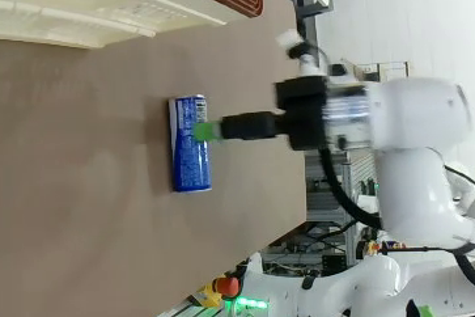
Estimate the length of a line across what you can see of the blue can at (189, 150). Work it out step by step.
Real size ≈ 13.3 cm
Edge pixels: (187, 97), (192, 191)
Size in pixels = sqrt((192 - 187)^2 + (191 - 97)^2) = 94 px
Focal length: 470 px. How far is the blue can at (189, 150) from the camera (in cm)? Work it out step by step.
Depth = focal length * real size / size in pixels = 470 * 13.3 / 94 = 66.5 cm
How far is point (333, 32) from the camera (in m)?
4.426
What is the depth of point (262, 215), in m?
0.981
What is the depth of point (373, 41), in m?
4.270
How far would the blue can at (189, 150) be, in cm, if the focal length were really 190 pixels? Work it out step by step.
Depth = focal length * real size / size in pixels = 190 * 13.3 / 94 = 26.9 cm
